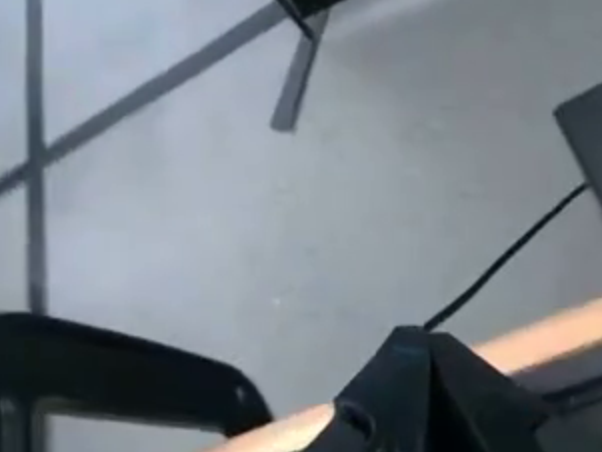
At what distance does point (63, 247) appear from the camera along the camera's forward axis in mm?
1759

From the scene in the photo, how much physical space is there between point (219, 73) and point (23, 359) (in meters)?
1.484

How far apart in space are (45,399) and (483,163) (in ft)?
3.367

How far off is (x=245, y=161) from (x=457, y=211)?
1.773ft

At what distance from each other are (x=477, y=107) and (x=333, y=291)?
43.4cm

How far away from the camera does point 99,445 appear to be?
1444 mm

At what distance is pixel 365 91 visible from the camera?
1.349m

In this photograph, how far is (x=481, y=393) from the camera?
7.8 cm

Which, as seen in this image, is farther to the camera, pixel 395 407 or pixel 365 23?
pixel 365 23

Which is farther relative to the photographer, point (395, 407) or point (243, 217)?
point (243, 217)

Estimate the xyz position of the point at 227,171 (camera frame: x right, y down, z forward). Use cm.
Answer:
(-16.3, -12.3, 150.3)

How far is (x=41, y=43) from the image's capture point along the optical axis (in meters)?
2.187

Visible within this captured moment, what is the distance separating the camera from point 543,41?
3.771ft

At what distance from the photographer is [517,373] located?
130 millimetres

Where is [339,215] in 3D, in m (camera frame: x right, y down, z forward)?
(0.078, -0.020, 1.279)

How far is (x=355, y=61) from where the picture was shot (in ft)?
4.567

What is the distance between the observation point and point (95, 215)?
5.665 feet

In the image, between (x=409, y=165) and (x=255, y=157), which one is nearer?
(x=409, y=165)

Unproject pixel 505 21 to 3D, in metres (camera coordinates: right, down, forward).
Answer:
(0.387, -0.387, 1.209)

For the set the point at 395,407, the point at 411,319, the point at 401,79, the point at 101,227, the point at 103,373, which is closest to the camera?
the point at 395,407

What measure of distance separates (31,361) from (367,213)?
1057 mm

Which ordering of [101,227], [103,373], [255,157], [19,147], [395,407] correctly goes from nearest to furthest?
[395,407], [103,373], [255,157], [101,227], [19,147]

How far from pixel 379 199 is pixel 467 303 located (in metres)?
0.283
